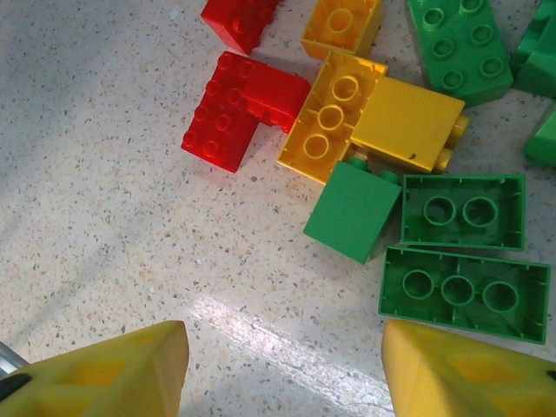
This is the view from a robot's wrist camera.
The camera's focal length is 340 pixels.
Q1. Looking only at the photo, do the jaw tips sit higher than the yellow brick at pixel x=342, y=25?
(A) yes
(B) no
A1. B

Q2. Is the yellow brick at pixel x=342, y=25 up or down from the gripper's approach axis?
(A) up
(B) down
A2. A

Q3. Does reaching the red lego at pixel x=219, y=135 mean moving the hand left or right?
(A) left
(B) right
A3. A

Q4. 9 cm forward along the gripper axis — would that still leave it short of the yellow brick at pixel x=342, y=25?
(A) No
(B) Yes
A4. B

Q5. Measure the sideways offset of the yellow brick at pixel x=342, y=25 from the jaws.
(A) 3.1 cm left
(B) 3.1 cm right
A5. B

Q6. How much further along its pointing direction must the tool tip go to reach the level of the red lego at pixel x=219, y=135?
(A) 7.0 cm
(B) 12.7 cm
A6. B

